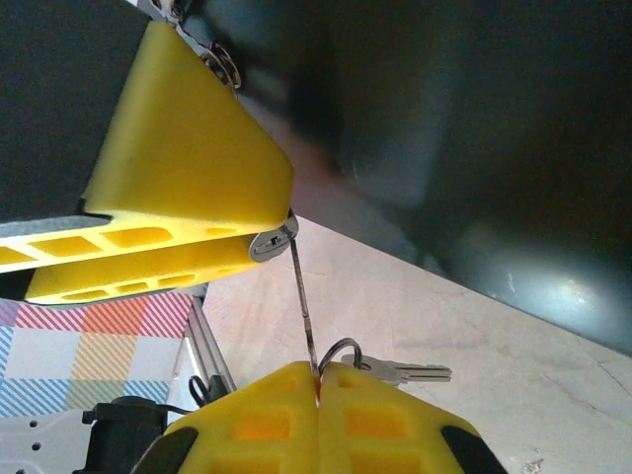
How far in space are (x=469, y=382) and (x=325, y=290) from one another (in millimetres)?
149

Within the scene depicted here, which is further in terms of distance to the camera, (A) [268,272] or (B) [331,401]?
(A) [268,272]

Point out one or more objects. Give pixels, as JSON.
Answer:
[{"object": "dark box wall", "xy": [474, 128]}, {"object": "spare key", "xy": [407, 372]}]

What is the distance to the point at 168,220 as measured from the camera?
61mm

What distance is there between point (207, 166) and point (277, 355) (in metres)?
0.328

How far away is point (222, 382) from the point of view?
478mm

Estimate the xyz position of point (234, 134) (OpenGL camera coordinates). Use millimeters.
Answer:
(-14, 19, -71)

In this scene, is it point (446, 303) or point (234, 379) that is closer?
point (446, 303)

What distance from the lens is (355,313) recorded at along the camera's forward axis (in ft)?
0.923

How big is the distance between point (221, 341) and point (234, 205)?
1.566 ft

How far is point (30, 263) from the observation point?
2.63 inches

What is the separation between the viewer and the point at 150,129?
0.191ft

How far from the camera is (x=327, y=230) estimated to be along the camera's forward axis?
0.340 metres

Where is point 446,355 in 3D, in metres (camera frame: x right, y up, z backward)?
(0.072, -0.062, -0.206)

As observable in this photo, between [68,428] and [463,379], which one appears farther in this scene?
[68,428]

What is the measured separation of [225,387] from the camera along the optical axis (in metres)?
0.468

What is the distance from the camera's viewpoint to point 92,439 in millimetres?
326

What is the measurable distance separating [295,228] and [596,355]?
0.132m
